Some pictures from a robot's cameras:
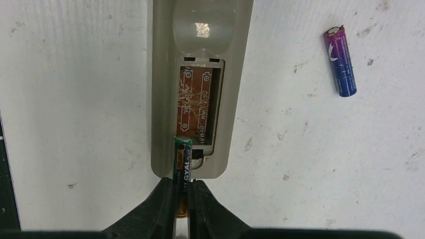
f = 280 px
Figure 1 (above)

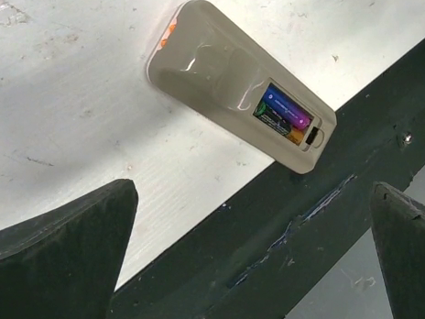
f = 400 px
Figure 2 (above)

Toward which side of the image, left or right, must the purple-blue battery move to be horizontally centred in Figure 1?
Left
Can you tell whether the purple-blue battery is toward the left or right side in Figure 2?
Right
